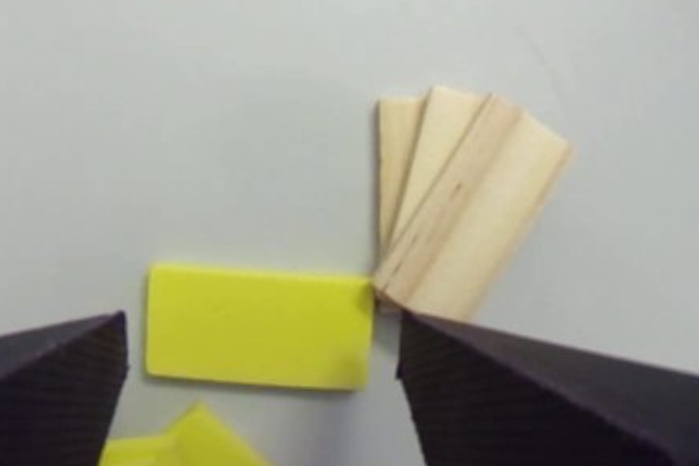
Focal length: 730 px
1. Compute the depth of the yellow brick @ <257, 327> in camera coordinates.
The camera is 0.132 m from the yellow brick @ <257, 327>.
